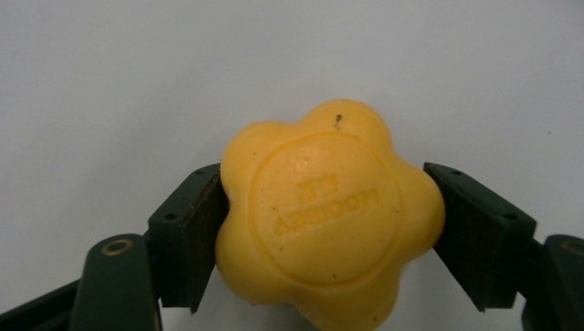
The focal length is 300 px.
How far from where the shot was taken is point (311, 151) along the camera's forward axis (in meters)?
0.07

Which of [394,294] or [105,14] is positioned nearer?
[394,294]

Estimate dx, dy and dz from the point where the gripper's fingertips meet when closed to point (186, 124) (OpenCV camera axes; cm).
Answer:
(-5.2, -2.4, 0.6)

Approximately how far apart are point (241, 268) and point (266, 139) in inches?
1.15

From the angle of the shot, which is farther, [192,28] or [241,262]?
[192,28]

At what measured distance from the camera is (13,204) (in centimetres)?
11.7

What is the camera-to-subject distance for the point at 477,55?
0.12m

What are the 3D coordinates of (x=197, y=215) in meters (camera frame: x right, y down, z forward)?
(-0.023, 0.012, 0.072)

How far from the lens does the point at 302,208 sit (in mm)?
64

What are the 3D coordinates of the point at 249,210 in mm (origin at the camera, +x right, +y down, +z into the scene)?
(-9, 10, 66)

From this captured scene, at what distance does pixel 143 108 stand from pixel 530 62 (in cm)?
15.6

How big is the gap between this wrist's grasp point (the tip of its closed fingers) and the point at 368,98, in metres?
0.04

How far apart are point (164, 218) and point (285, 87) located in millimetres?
74

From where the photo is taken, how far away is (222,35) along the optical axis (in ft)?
0.42

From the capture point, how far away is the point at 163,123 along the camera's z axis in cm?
12.0

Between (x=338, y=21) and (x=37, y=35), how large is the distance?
13.3cm

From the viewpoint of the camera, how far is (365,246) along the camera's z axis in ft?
0.21

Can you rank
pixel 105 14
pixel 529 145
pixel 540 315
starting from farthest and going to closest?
pixel 105 14 > pixel 529 145 > pixel 540 315

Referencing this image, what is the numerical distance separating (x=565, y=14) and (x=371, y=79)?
0.272 ft

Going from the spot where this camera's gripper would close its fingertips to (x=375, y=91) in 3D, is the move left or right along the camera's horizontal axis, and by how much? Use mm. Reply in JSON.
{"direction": "right", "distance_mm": 23}

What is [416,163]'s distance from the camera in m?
0.11

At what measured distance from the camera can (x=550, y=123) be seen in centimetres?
11.1

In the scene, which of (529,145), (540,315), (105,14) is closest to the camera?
(540,315)

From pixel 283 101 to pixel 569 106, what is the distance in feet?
0.36

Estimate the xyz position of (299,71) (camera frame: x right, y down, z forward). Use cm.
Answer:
(0.3, -3.8, 12.1)

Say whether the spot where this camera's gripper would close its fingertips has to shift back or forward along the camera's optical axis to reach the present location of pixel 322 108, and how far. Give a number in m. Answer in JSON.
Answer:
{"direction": "back", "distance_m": 0.039}
